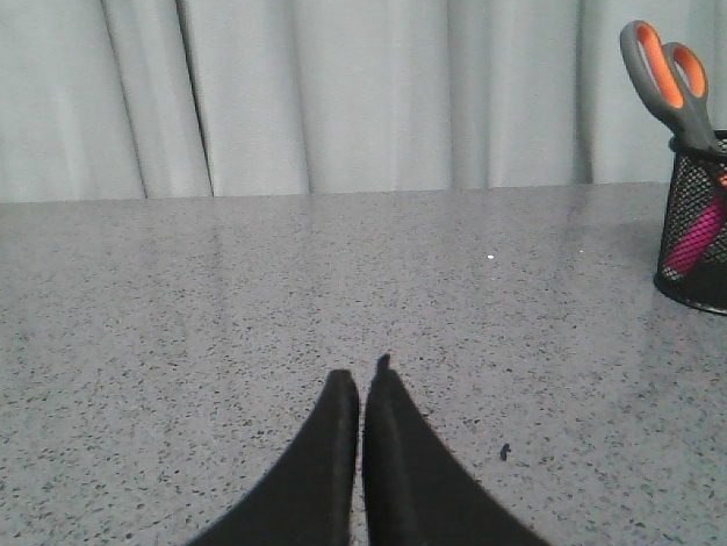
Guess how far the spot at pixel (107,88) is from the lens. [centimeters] 57.1cm
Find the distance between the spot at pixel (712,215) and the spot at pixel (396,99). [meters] 0.337m
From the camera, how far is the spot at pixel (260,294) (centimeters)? 39.5cm
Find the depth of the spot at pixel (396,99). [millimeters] 587mm
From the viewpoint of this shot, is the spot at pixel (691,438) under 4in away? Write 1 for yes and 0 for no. 0
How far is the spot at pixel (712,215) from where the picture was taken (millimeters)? 335mm
